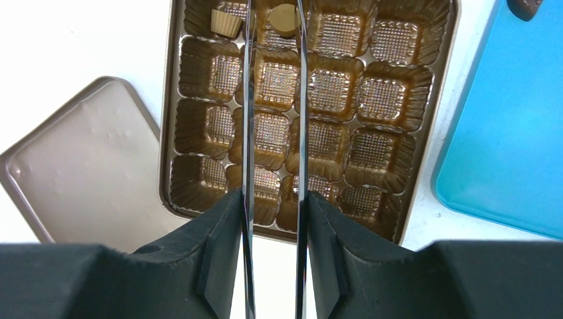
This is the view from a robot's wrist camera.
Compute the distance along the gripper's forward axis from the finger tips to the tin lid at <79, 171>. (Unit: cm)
Approximately 9.7 cm.

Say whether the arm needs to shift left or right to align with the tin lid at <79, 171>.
Left, judging by the image.

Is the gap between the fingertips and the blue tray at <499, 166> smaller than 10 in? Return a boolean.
true

